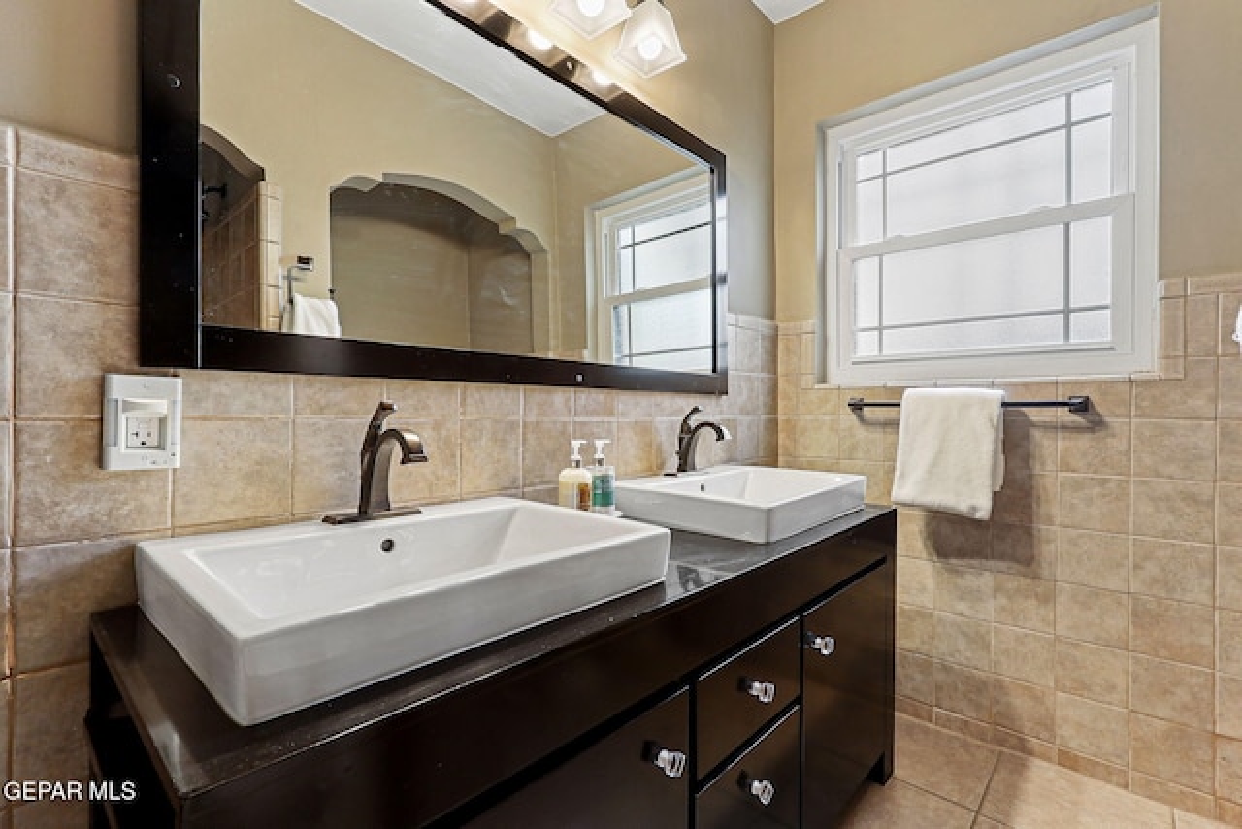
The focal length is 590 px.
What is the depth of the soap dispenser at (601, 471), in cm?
125.6
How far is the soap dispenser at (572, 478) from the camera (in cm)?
122.5
